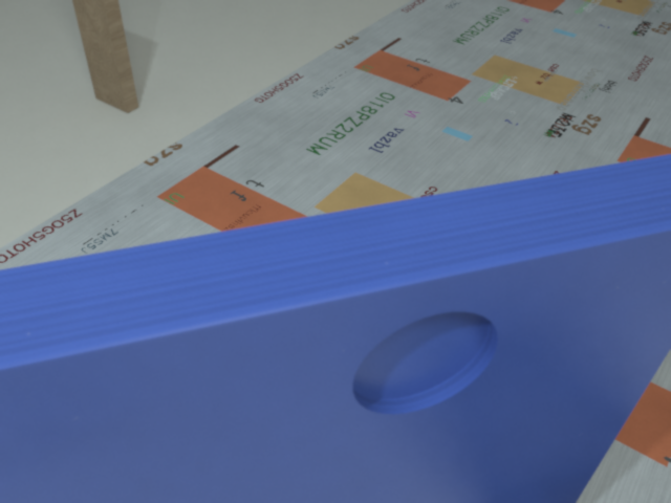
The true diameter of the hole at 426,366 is 41 mm.
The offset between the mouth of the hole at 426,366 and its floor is 5 mm.
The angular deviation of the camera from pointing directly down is 47°.
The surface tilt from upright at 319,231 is 90°.
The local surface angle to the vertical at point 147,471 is 0°.
